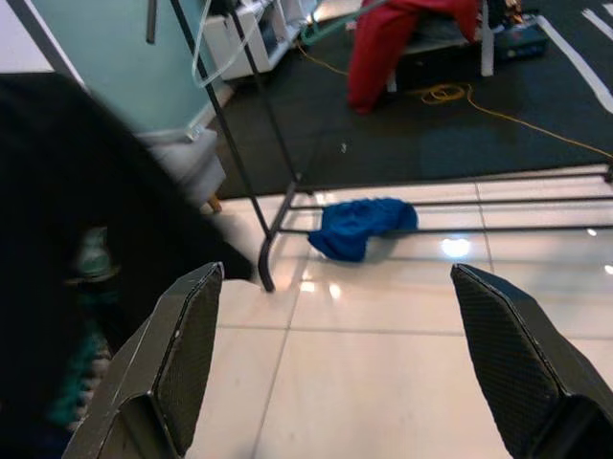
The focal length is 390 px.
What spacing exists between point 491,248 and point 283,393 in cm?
66.8

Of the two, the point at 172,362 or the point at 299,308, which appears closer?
the point at 172,362

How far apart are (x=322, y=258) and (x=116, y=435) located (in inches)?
46.33

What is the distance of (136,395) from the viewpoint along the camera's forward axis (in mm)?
66

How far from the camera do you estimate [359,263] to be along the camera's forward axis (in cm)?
117.8

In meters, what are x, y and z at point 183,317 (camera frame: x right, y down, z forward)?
(-0.026, 0.021, 0.081)

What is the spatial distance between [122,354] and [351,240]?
102.4 centimetres

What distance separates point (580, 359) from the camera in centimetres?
7.3

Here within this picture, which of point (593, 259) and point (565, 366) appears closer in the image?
point (565, 366)

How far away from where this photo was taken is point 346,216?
1134 mm

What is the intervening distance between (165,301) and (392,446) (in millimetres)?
854

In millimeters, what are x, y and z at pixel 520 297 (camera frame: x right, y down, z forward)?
(49, 18, 88)

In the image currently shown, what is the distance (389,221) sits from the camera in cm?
107.3

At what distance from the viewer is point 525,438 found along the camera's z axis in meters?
0.079

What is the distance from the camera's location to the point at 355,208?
112.5 centimetres

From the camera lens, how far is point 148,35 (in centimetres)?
73.6

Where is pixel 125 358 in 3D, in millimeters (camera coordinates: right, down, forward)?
(-34, 26, 73)

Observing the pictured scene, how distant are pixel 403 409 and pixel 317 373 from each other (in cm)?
21.8

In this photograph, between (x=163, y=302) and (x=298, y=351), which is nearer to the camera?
(x=163, y=302)

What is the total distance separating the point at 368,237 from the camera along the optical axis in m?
1.095

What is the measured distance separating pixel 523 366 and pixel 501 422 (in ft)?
0.062
